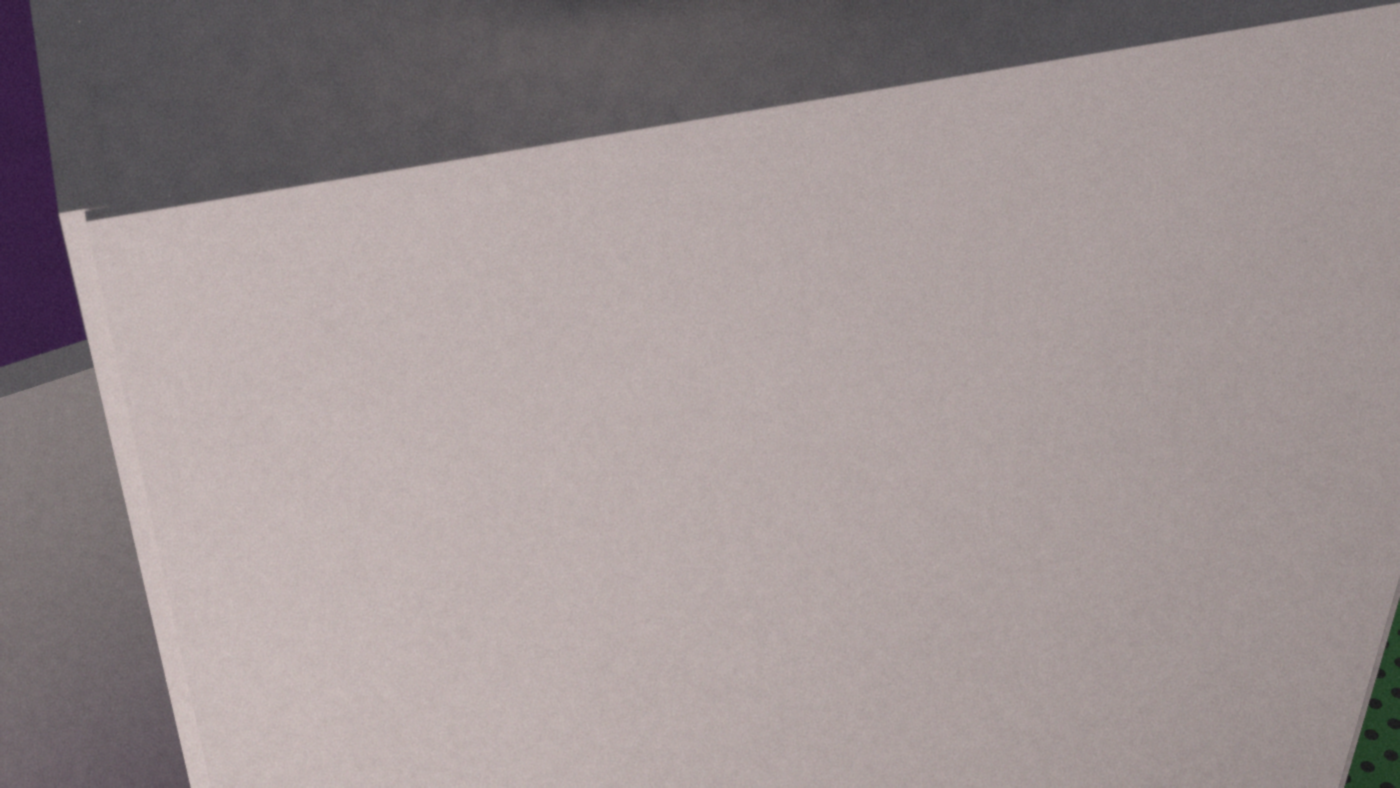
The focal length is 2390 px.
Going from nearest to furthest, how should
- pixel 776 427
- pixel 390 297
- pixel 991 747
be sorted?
pixel 390 297 < pixel 776 427 < pixel 991 747

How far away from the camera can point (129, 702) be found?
4.016ft

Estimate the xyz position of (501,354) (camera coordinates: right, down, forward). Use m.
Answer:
(-0.044, -0.009, 0.526)

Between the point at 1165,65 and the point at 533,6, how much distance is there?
14.0 centimetres

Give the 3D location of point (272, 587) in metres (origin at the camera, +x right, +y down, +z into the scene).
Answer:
(-0.099, 0.045, 0.554)

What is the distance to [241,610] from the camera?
0.557 metres

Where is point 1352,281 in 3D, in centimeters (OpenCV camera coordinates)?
(16.0, -2.8, 58.7)

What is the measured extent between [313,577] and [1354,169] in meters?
0.262

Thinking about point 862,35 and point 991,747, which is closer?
point 862,35

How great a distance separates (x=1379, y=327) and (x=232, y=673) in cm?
29.6

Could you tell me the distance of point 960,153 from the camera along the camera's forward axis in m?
0.525

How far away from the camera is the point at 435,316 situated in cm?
51.4

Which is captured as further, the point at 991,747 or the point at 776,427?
the point at 991,747

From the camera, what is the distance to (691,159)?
1.657ft

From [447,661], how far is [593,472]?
67mm

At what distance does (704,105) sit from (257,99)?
0.094m

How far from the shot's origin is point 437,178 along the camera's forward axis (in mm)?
490

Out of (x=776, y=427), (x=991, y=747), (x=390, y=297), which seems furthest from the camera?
(x=991, y=747)

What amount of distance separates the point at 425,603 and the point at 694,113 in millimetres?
146

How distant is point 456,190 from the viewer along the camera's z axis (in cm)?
49.3

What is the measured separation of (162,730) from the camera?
1.249 meters

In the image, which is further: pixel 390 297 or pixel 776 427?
pixel 776 427

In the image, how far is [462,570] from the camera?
1.864ft
